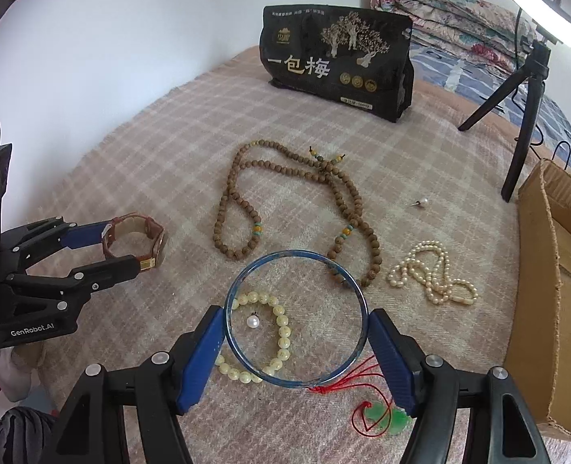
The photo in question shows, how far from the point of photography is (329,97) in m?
0.318

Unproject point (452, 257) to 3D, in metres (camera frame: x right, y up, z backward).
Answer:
(0.134, -0.020, -0.168)

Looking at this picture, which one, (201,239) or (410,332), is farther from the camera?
(201,239)

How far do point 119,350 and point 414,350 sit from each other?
0.208 m

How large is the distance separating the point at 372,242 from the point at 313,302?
0.205ft

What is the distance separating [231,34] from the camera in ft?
1.463

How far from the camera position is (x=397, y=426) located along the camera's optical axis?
107 mm

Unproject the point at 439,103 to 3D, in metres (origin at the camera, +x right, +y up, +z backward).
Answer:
(0.251, 0.217, -0.313)

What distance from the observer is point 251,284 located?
0.175 metres

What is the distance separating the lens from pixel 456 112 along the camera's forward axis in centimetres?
30.0

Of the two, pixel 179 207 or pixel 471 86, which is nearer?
pixel 179 207

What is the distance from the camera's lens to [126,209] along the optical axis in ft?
0.782

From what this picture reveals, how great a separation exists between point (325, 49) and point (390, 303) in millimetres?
323

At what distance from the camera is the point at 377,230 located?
18.9 centimetres

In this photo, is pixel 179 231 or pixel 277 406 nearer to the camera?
pixel 277 406

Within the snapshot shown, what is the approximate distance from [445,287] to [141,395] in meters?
0.187

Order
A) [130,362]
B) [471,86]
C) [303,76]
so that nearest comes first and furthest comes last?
[130,362] < [303,76] < [471,86]

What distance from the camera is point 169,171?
0.261 metres

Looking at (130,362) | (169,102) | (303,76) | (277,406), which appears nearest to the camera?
(277,406)

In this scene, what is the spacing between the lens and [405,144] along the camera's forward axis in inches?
9.87

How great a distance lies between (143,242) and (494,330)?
312 millimetres

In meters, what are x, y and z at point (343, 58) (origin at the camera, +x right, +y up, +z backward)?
(0.074, 0.231, -0.264)

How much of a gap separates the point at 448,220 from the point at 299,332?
161 millimetres
